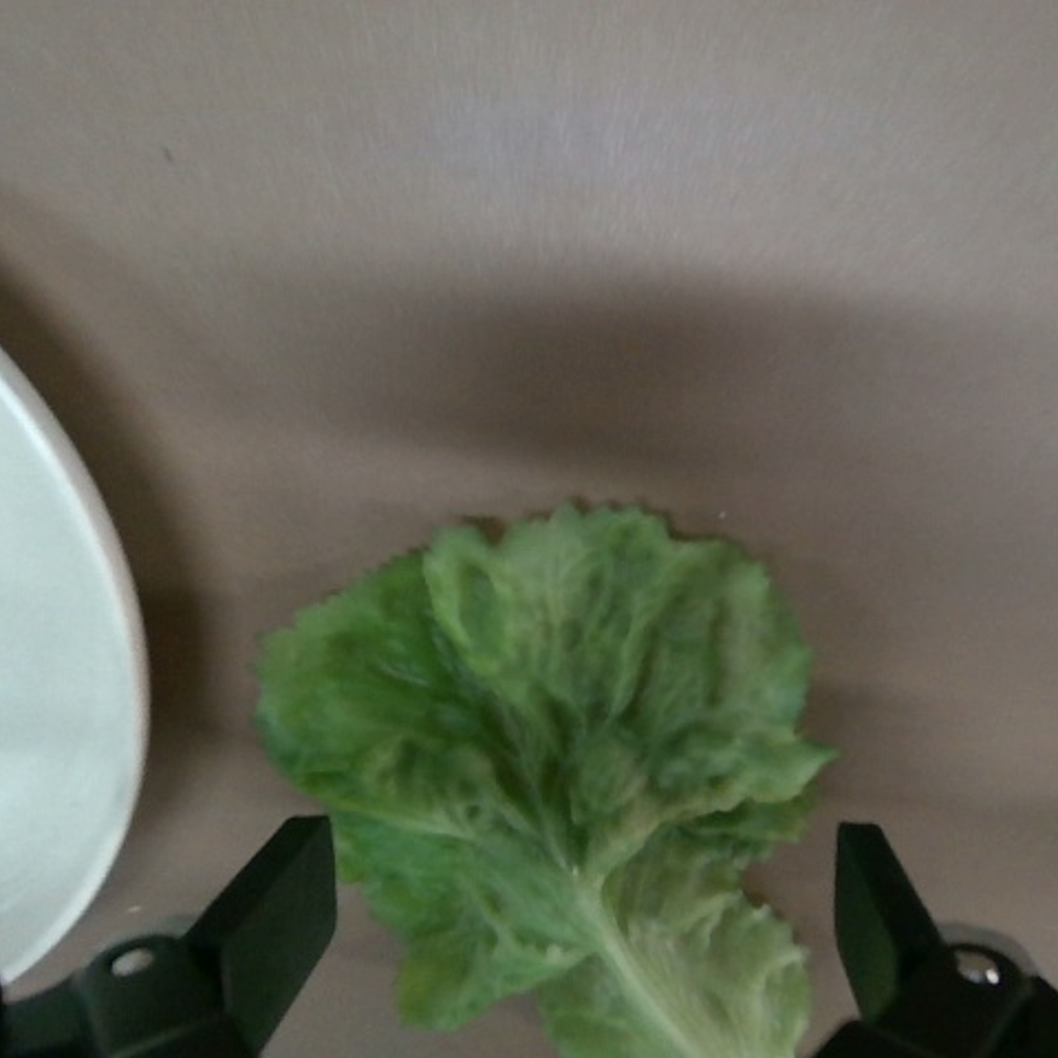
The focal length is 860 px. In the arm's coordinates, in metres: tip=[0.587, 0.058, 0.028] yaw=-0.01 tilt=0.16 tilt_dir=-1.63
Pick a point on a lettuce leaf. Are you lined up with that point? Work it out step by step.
Lettuce leaf: at (558, 761)
Where the gripper would land: (596, 805)
Offset right in the image ≈ -0.008 m
Offset up in the image ≈ 0.008 m
Image right, in the arm's axes = (cos(yaw), sin(yaw)) = (cos(-0.01), sin(-0.01)) = (1.000, -0.010)
Image up, in the arm's axes = (-sin(yaw), cos(yaw)) = (0.010, 1.000)
Move = offset right × image right + offset up × image up = -0.008 × (1.000, -0.010) + 0.008 × (0.010, 1.000) = (-0.008, 0.008) m
Goal = tip + move = (0.587, 0.058) + (-0.008, 0.008) = (0.579, 0.066) m
Distance to move = √((-0.008)² + 0.008²) = 0.011 m
Lined up (within 0.02 m)? 0.011 < 0.02, so yes
